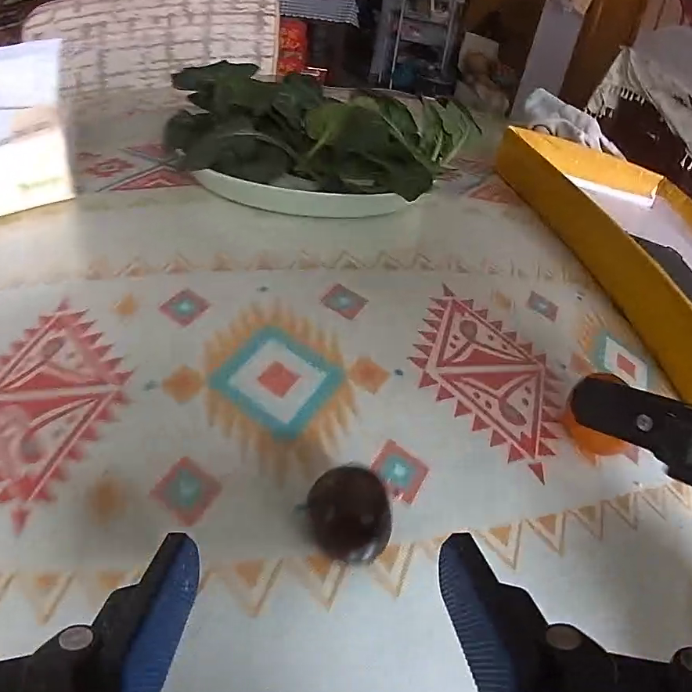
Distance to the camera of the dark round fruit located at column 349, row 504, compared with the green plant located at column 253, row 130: closer.
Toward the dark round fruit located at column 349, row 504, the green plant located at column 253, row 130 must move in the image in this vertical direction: down.
